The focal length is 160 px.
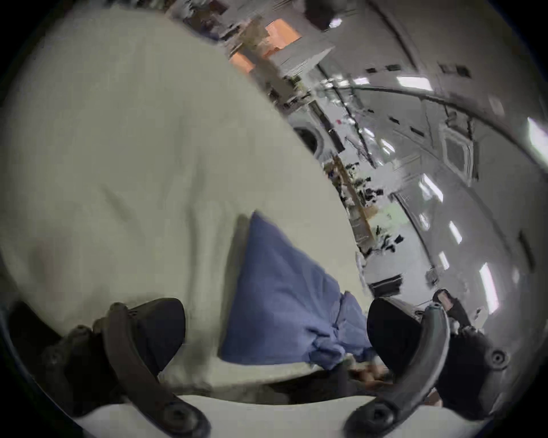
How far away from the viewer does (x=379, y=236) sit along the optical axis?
3.710 m

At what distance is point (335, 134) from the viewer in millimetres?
1302

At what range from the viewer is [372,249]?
12.576 feet

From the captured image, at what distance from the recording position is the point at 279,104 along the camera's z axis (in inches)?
55.46

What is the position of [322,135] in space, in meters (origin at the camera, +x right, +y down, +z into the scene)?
(0.438, -0.773, 1.327)

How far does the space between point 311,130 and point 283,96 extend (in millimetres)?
459

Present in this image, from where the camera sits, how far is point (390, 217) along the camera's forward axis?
4.573 metres

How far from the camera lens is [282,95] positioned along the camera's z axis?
126.7cm

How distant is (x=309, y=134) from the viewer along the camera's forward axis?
1.353 metres

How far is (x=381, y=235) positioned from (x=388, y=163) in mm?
4056

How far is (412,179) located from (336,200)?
7.250 m

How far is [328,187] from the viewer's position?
92.4 centimetres

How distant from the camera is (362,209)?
1842 millimetres

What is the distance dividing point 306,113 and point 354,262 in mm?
1231

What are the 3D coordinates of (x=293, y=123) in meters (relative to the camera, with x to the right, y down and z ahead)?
(0.174, -0.861, 1.289)

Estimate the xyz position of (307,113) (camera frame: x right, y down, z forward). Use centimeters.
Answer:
(28.8, -91.8, 120.1)

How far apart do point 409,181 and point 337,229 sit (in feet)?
24.709
